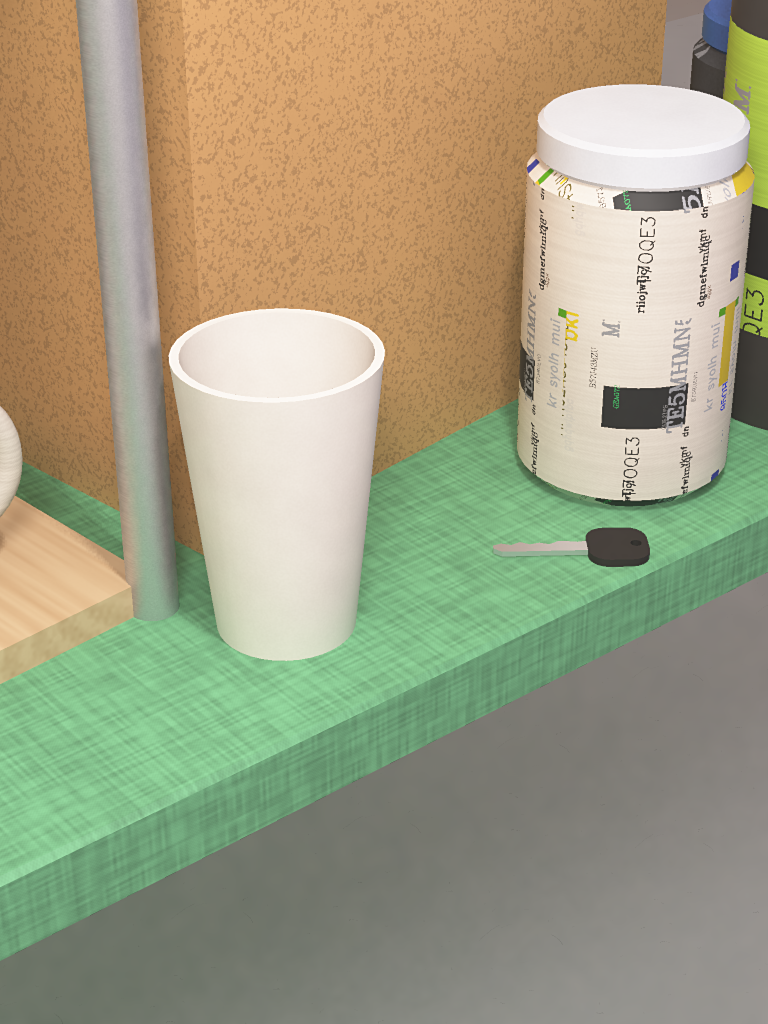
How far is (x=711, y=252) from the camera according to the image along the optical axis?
65.8cm

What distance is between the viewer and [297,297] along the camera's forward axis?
2.172 feet

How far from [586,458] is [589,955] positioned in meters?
0.771

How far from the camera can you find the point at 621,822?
1.512 meters

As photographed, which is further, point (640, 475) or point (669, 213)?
point (640, 475)

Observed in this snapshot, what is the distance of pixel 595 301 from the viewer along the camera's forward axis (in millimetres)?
665

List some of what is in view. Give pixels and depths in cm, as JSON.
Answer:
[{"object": "cup", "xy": [280, 471], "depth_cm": 57.9}]

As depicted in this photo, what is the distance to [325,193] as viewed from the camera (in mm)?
654

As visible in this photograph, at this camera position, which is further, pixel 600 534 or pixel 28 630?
pixel 600 534

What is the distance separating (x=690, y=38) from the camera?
210.3 cm

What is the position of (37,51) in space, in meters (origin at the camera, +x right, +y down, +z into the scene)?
(-0.116, -0.154, 0.635)

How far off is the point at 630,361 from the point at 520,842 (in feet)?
2.879

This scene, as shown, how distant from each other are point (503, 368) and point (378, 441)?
75 mm

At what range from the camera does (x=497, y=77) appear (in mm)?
703

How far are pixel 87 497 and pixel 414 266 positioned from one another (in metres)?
0.151

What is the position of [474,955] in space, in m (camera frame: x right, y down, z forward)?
(0.066, 0.324, 1.384)

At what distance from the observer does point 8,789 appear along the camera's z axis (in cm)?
56.6
